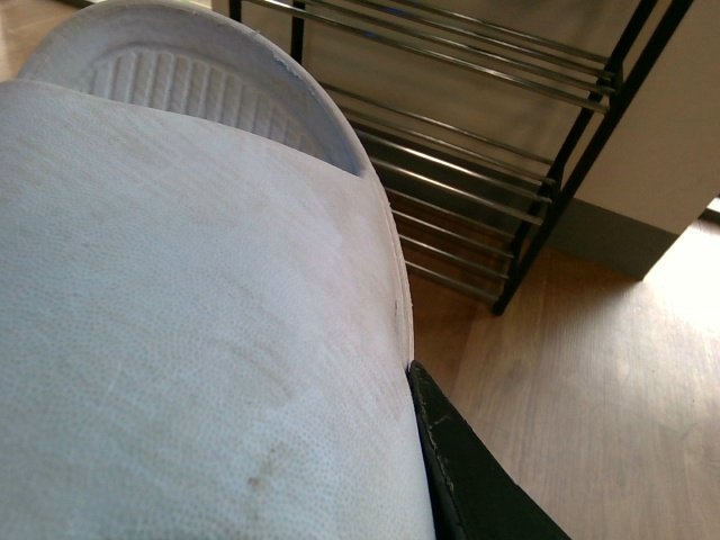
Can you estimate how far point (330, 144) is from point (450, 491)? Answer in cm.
7.3 cm
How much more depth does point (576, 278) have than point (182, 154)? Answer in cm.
73.0 cm
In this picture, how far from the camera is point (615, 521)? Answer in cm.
51.8 cm
